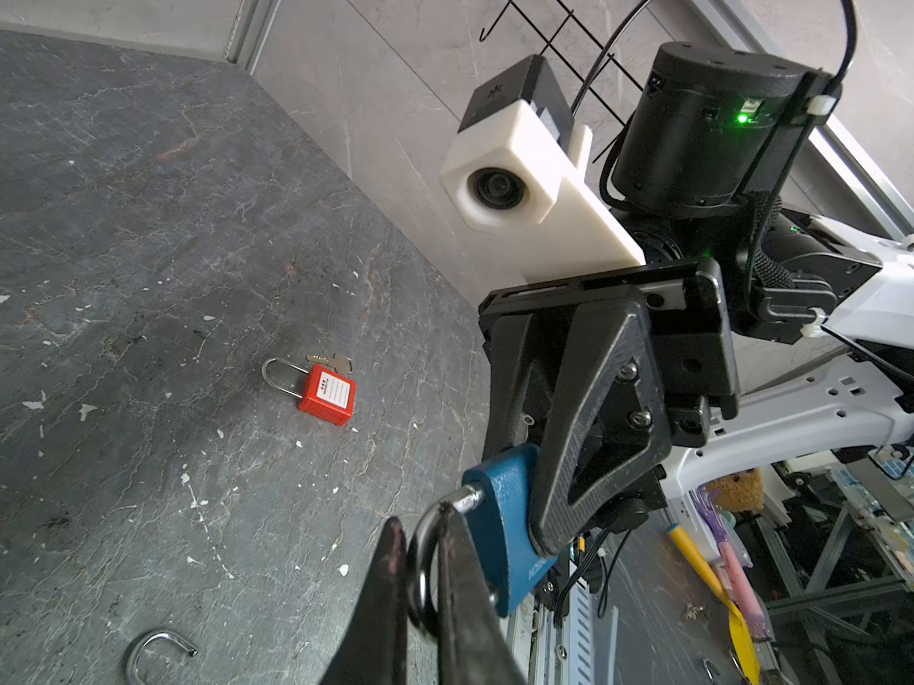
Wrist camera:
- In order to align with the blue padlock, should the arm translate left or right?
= right
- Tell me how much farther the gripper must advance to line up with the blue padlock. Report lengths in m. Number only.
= 0.010
